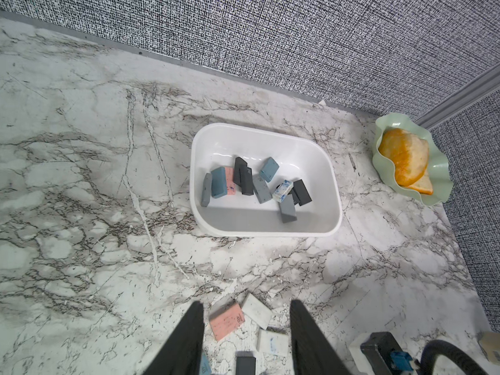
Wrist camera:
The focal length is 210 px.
1. up or down in the image to move the gripper toward the pink eraser at pixel (227, 322)?
Down.
2. the spot where the white eraser at pixel (254, 309) is: what camera-relative move (left/right, up/down, forward/back) gets the pink eraser at pixel (227, 322) there? [inches]
Right 1.4 inches / up 0.3 inches / forward 0.7 inches.
3. Going sideways, which direction moves the gripper toward the blue eraser at pixel (219, 175): right or left?
Left.
4. Tell me if the blue eraser at pixel (219, 175) is up or down from the pink eraser at pixel (227, 322) in this photo.
Up.
